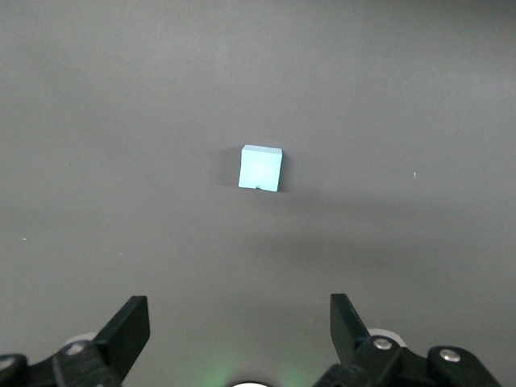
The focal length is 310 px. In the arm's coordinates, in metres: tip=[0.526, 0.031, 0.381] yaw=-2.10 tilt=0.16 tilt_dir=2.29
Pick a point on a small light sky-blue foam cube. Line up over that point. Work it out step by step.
Small light sky-blue foam cube: at (260, 167)
Going straight down, the gripper lands at: (265, 183)
Gap right in the image ≈ -0.006 m
Gap up in the image ≈ 0.026 m
Image right, in the arm's axes = (cos(yaw), sin(yaw)) = (cos(-2.10), sin(-2.10)) = (-0.505, -0.863)
Image up, in the arm's axes = (-sin(yaw), cos(yaw)) = (0.863, -0.505)
Move = gap right * image right + gap up * image up = -0.006 * (-0.505, -0.863) + 0.026 * (0.863, -0.505) = (0.025, -0.008) m
Target = tip + move = (0.526, 0.031) + (0.025, -0.008) = (0.551, 0.023) m
Length of the move = sqrt(0.025^2 + (-0.008)^2) = 0.026 m
Lined up before moving (within 0.02 m)? 0.026 >= 0.02, so no
